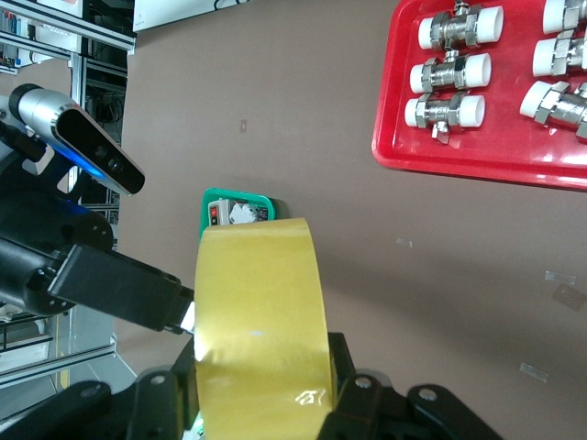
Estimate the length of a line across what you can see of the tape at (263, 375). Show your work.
True size ≈ 5.5 cm
Opposite edges: (194, 337), (326, 327)
Size in the image = sqrt((326 - 194)^2 + (337 - 327)^2) = 132 px
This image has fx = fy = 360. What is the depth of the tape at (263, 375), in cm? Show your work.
Distance from the camera = focal length * true size / size in the image = 360 * 5.5 / 132 = 15.0 cm
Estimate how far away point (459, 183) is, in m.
0.525
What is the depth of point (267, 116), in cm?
79.4
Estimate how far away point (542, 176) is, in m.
0.439
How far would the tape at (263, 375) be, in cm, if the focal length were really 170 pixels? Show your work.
Distance from the camera = focal length * true size / size in the image = 170 * 5.5 / 132 = 7.1 cm
